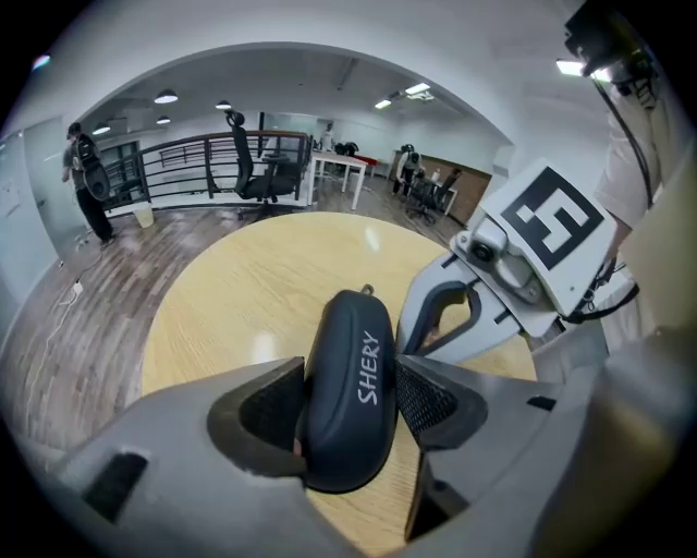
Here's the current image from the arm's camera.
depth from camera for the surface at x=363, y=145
4678 millimetres
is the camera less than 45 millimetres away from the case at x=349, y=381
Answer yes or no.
No
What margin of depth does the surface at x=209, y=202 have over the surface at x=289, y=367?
1706 millimetres
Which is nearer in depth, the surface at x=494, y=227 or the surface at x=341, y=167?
The surface at x=494, y=227
